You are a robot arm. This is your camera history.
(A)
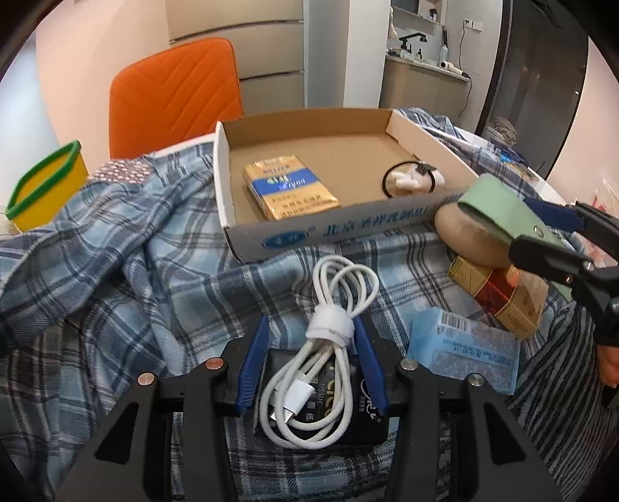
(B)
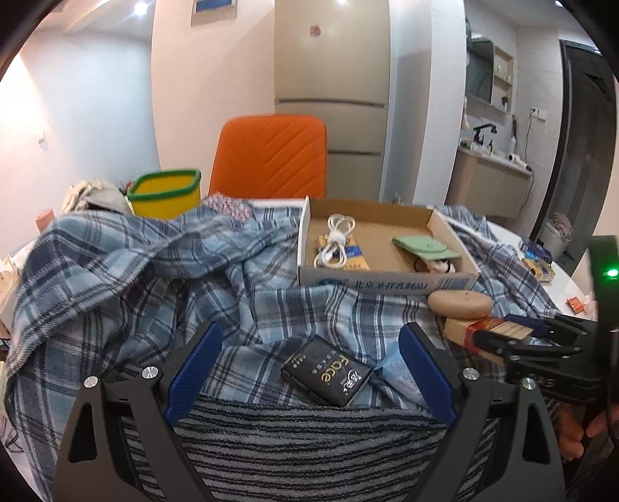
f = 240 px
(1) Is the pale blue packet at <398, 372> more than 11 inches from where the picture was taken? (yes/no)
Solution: no
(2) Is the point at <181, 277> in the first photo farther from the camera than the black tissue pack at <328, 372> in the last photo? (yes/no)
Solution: no
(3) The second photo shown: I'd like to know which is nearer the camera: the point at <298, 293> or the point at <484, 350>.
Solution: point at <484, 350>
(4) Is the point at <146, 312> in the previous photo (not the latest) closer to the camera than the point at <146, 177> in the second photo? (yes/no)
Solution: yes
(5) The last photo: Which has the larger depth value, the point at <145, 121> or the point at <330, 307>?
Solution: point at <145, 121>
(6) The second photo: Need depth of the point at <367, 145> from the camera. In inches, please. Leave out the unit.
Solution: 39.4
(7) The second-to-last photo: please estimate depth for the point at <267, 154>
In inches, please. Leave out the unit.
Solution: 9.9
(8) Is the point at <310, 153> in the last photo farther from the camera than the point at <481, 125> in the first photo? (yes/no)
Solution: no
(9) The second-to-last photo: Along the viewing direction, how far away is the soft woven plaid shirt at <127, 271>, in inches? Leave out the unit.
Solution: 5.3
